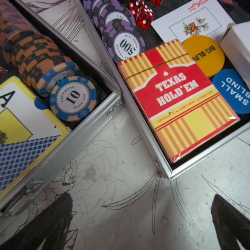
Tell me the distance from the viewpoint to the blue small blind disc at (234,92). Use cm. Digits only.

12.1

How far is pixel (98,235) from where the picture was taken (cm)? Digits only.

11.8

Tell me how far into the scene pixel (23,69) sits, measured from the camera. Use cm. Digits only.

12.2

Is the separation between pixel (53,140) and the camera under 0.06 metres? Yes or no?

No.

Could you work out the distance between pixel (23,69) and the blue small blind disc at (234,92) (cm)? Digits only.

18.5

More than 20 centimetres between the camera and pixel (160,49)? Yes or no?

No.

